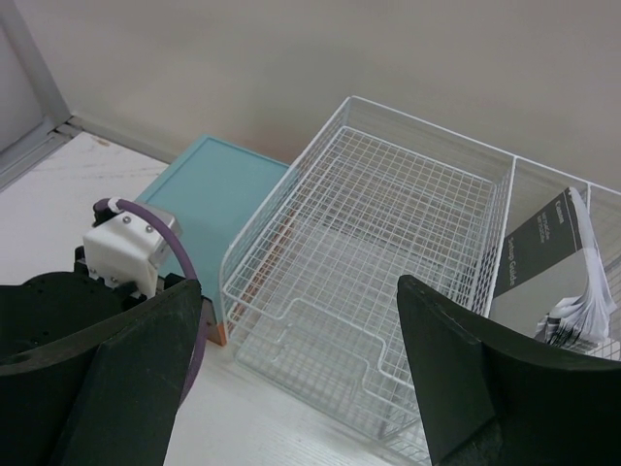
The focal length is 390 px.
> Find which of the spot at pixel [466, 36] and the spot at pixel [57, 392] lies farther from the camera.
spot at pixel [466, 36]
> How far away does the spot at pixel [585, 162] sit from the point where this was shot, in metres? Digits only.
0.433
> How far are the spot at pixel [57, 392] and the spot at pixel [505, 343] from each other, in metres? Digits only.
0.086
> Which is closest to the camera between the spot at pixel [357, 251] and the spot at pixel [423, 23]?
spot at pixel [423, 23]
